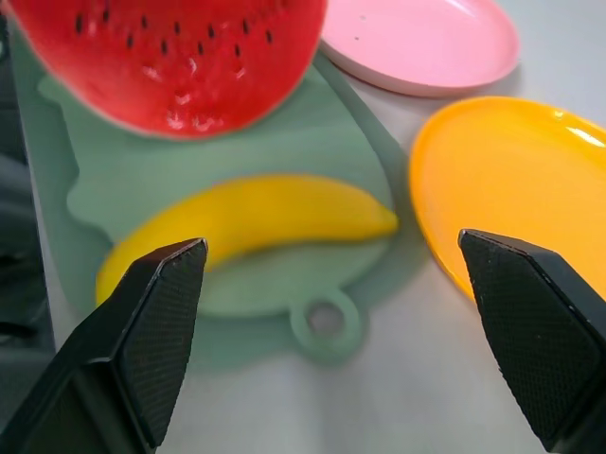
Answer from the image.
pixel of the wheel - Wheel not found
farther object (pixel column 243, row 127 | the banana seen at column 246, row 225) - Pixel column 243, row 127
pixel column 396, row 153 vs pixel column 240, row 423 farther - Pixel column 396, row 153
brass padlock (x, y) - Not in frame
